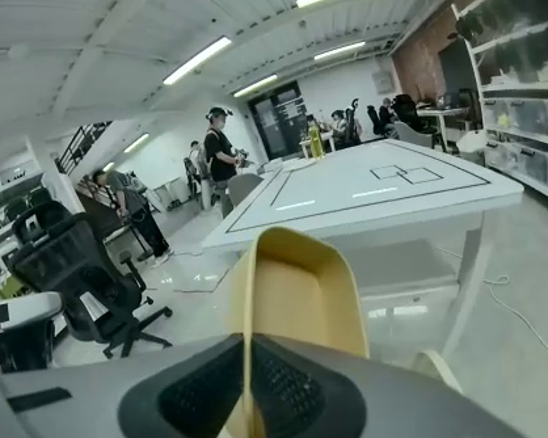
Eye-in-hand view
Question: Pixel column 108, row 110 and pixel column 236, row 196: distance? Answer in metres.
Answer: 3.46 meters

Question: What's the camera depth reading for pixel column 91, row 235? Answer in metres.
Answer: 0.76 meters

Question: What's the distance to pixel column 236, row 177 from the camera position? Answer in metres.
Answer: 1.56 meters

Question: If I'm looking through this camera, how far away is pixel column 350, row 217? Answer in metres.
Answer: 0.32 meters

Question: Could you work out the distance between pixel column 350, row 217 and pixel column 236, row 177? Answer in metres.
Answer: 1.35 meters

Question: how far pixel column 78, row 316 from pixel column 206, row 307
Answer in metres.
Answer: 0.92 meters

